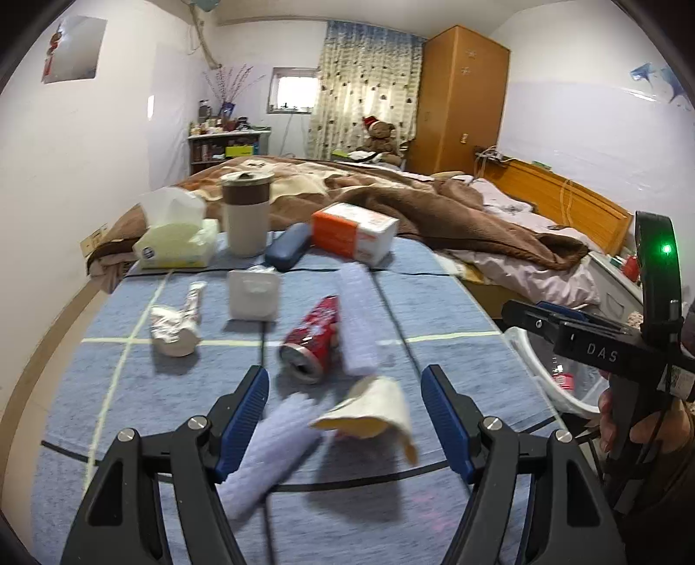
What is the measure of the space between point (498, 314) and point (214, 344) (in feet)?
2.844

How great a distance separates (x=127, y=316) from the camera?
0.269m

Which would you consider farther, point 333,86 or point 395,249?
point 333,86

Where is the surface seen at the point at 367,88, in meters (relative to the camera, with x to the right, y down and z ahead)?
(0.237, -2.085, 2.027)

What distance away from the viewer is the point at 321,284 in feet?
1.254

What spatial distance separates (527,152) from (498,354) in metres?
1.987

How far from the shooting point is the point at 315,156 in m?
2.385

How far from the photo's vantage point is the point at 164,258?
1.165ft

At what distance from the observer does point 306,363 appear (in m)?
0.230

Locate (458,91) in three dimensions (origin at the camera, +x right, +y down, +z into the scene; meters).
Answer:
(0.908, -1.642, 1.483)

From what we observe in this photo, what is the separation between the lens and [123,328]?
25.1 centimetres

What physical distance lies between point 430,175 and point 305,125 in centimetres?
136.0

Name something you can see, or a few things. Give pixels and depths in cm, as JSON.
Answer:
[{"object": "crumpled paper", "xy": [374, 411], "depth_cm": 15.6}, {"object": "crushed red can", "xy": [314, 341], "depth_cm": 22.9}, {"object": "worktop", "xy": [130, 383], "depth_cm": 19.8}]

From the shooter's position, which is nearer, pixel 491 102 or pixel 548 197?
pixel 548 197

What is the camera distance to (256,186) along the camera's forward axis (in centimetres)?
36.6

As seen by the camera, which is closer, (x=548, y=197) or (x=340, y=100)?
(x=548, y=197)

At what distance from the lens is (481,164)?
1718mm

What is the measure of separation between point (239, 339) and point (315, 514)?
19.6 cm
